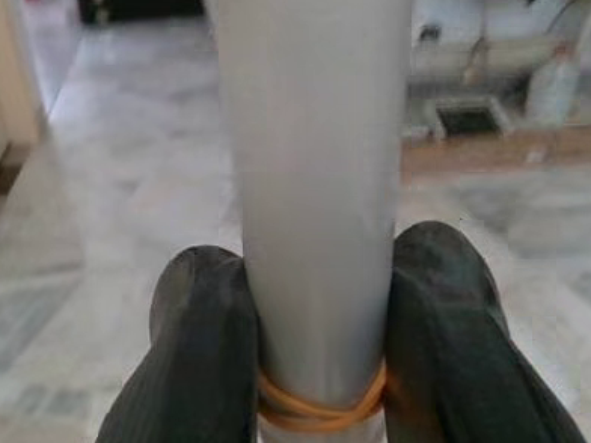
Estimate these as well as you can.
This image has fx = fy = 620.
Need depth of point 312,88 from the camera. [centimeters] Round it. Tell me briefly.
6 centimetres.
Report the depth value at point 342,155. [centimeters] Round it. Tell me briefly.
7 centimetres.
Please tell me the depth of point 329,213 as seen from the camera. [centimeters] Round it. Answer in a sentence.
It's 7 centimetres away.
distance from camera to point 267,237 in centimeters? Round it. Answer in a sentence.
The depth is 8 centimetres.
Does point 270,110 fall at a range of less than 20 centimetres from the camera? Write 1 for yes and 0 for no.
1
How far is point 329,213 away from point 267,237 in centimeters? Round it. Tell me briefly.
1 centimetre
